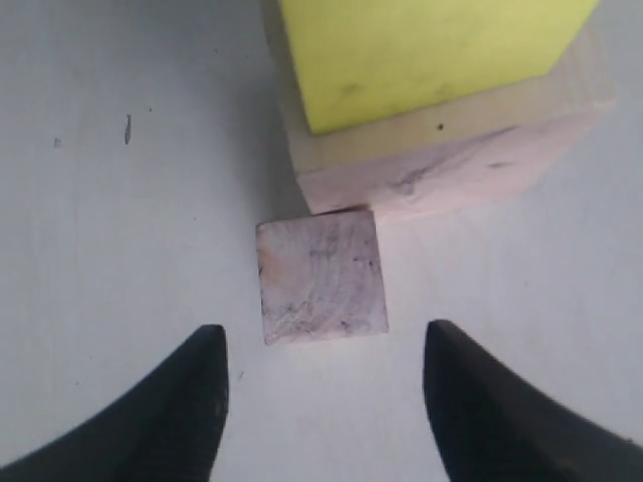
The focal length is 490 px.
Q1. what move, relative to the hand itself, reaches the smallest cube at (319, 268)
A1. 0.0 in left, 0.2 in up and 1.6 in forward.

Q2. Determine the left-right offset of the yellow cube at (374, 59) from the fingertips.
A2. 0.4 in right.

